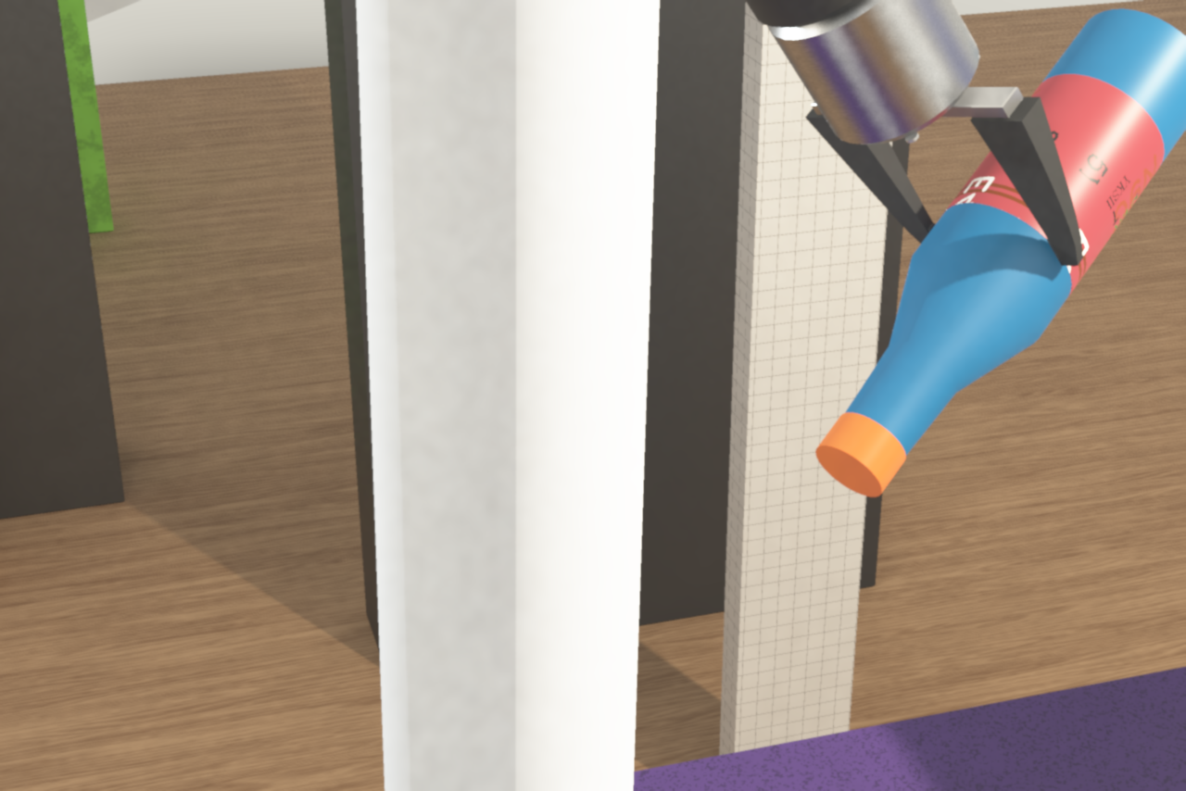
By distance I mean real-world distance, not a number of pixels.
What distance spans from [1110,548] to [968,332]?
2039 mm

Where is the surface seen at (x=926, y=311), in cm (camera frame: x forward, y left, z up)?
(69.3, -12.9, 3.3)

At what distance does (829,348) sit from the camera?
5.987 feet

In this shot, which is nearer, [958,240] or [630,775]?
[630,775]

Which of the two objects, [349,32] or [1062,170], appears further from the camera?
[349,32]

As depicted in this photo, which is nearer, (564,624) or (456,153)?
(456,153)

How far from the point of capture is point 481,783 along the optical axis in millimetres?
460

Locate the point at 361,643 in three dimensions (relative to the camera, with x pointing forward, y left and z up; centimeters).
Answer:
(240.0, 31.1, -33.3)

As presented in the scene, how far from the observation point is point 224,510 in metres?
2.724

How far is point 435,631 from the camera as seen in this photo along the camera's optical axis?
445 mm

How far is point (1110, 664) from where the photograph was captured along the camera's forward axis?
2.351 metres

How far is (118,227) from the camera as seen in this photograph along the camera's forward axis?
382.7 centimetres

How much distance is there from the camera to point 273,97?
4.692 m

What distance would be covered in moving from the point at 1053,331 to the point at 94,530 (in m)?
1.759

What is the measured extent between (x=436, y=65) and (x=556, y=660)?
0.153 m

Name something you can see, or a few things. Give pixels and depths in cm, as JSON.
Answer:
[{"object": "bottle", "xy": [1002, 249], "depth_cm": 69.0}]

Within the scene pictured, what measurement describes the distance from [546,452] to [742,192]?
4.482 feet

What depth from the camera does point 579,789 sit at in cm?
46.7
